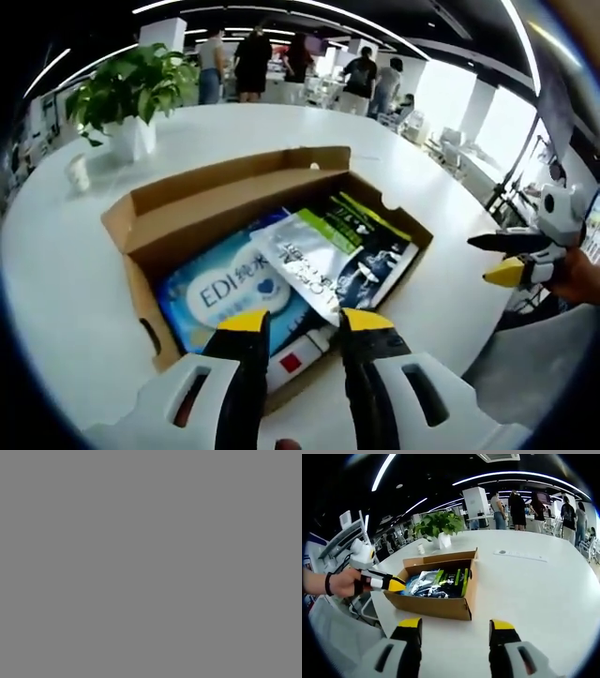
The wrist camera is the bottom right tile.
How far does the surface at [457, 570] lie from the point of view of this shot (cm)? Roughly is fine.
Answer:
30 cm from the camera.
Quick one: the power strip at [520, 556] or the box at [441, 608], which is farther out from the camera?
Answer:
The power strip sits farther back.
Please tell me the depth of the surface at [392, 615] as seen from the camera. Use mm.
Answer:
Roughly 286 mm from the viewpoint.
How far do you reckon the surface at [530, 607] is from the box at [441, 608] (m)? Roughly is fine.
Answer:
0.23 m
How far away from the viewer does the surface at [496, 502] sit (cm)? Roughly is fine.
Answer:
Around 195 cm.
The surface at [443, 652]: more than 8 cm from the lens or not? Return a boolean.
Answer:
True
